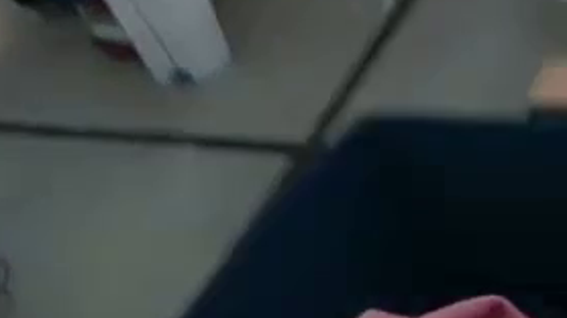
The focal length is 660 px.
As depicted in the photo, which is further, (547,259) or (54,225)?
(54,225)

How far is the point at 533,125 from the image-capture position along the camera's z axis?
1.229ft

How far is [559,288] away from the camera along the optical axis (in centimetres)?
42.0

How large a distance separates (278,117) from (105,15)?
1.236 meters

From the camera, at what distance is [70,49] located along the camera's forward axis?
11.999ft

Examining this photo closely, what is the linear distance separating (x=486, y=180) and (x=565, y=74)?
1.428ft

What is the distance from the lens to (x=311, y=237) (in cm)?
40.0

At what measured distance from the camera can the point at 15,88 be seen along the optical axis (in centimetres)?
357.0

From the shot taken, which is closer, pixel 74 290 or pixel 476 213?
pixel 476 213

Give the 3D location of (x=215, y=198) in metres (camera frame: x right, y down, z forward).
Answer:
(-0.230, 0.139, 2.243)

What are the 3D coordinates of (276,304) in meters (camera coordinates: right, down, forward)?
(-0.004, 0.084, 0.374)

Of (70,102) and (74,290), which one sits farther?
(70,102)

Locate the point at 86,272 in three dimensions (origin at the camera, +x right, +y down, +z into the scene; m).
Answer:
(-0.662, 0.382, 2.196)

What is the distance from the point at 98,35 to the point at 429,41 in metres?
1.632

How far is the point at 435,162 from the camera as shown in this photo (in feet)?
1.398

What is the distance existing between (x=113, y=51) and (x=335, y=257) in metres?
3.142

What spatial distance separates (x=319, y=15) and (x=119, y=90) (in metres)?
0.968

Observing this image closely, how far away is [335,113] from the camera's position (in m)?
2.333

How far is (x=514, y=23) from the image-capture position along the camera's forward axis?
2.341m

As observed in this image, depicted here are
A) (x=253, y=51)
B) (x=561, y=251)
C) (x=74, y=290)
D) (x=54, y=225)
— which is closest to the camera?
(x=561, y=251)

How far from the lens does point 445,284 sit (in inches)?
18.34

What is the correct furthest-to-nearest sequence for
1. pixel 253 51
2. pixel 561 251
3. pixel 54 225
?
pixel 253 51
pixel 54 225
pixel 561 251

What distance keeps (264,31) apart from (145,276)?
1339 millimetres
